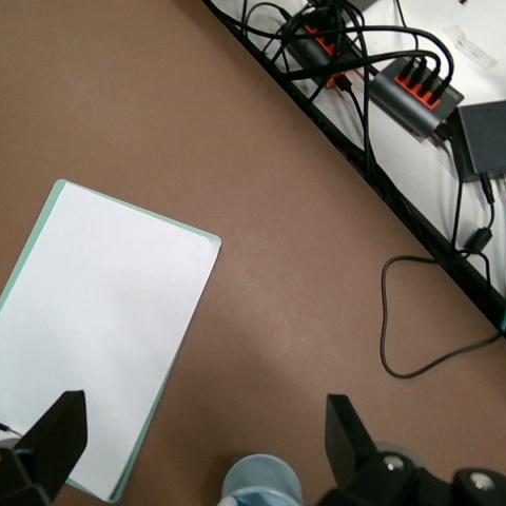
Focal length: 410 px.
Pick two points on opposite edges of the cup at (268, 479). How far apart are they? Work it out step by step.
True size ~ 7.3 cm
Edges: (225, 479), (297, 479)
Size in the image = 297 - 225 = 72 px
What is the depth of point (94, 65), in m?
0.532
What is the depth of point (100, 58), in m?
0.533
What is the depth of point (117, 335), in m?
0.457
